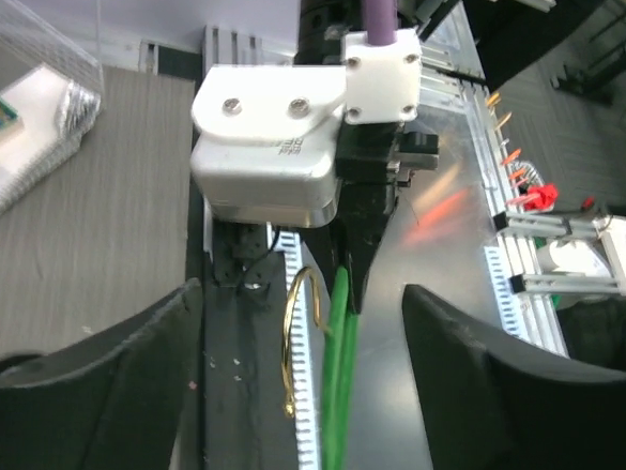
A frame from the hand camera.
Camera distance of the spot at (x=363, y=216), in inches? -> 7.0 in
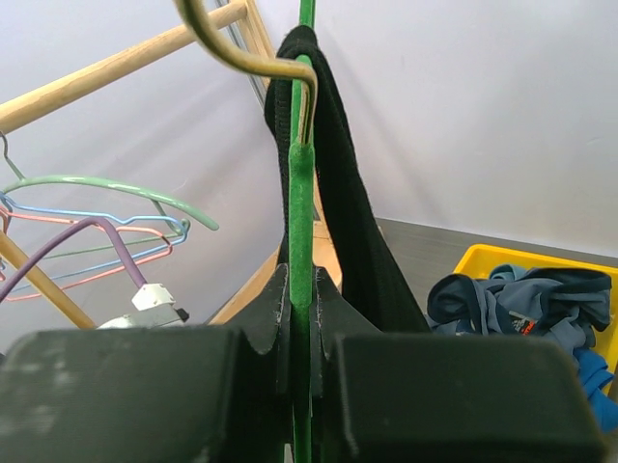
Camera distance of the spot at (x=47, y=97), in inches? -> 17.8 in
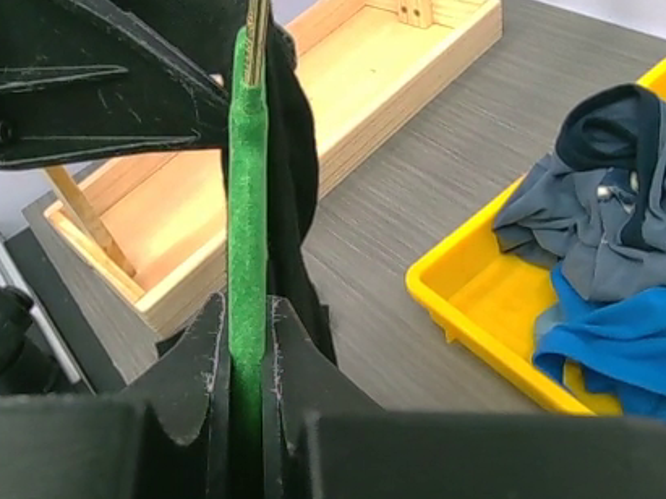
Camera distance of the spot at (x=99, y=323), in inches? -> 26.1 in
